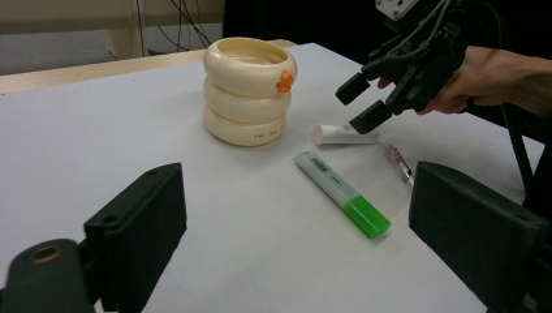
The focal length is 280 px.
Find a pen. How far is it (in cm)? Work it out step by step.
Pixel: (359, 210)
Edges: (303, 153), (382, 232)
Span in pixels = √((382 - 303)² + (232 - 153)²) = 112 px
Real span ≈ 11.6 cm
Depth = focal length · real span / span in pixels = 280 · 11.6 / 112 = 29.0 cm
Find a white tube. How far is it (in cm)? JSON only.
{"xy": [328, 133], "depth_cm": 35.1}
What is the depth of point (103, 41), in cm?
205.3
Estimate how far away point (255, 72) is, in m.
0.274
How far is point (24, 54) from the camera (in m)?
1.748
